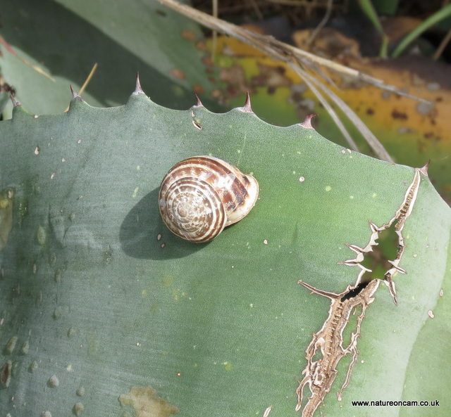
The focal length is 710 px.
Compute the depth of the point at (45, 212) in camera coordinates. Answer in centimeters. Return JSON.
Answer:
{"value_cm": 20.4}
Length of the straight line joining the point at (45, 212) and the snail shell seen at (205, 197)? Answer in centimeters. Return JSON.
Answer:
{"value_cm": 4.8}
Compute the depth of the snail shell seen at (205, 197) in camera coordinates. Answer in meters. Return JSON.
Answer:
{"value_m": 0.193}
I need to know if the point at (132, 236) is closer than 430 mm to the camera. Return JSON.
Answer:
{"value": true}
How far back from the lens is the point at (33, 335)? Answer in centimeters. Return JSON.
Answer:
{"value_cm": 20.0}
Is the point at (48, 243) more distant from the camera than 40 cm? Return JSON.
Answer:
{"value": false}
